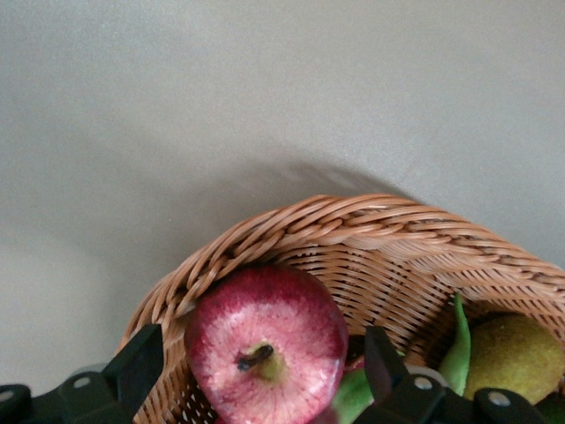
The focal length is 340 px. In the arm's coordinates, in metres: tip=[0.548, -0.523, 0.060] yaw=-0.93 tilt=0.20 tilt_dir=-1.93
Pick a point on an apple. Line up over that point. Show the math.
Apple: pixel (266, 336)
Where the gripper would land: (263, 345)
Error right in the picture ≈ 0.001 m
Error up in the picture ≈ 0.018 m
Picture right, in the arm's axes = (cos(yaw), sin(yaw)) = (cos(-0.93), sin(-0.93)) = (0.598, -0.802)
Picture up, in the arm's axes = (-sin(yaw), cos(yaw)) = (0.802, 0.598)
Move = error right * picture right + error up * picture up = 0.001 * (0.598, -0.802) + 0.018 * (0.802, 0.598) = (0.015, 0.010) m
Goal = tip + move = (0.548, -0.523) + (0.015, 0.010) = (0.563, -0.513) m
Distance to move = sqrt(0.015^2 + 0.010^2) = 0.018 m
Lined up already (within 0.02 m)? 0.018 < 0.02, so yes
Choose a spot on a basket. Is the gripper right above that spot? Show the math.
Basket: pixel (393, 256)
Where the gripper would land: (263, 345)
Error right in the picture ≈ 0.085 m
Error up in the picture ≈ 0.022 m
Picture right, in the arm's axes = (cos(yaw), sin(yaw)) = (cos(-0.93), sin(-0.93)) = (0.598, -0.802)
Picture up, in the arm's axes = (-sin(yaw), cos(yaw)) = (0.802, 0.598)
Move = error right * picture right + error up * picture up = 0.085 * (0.598, -0.802) + 0.022 * (0.802, 0.598) = (0.068, -0.055) m
Goal = tip + move = (0.548, -0.523) + (0.068, -0.055) = (0.616, -0.578) m
Distance to move = sqrt(0.068^2 + (-0.055)^2) = 0.087 m
Lined up (within 0.02 m)? 0.087 >= 0.02, so no
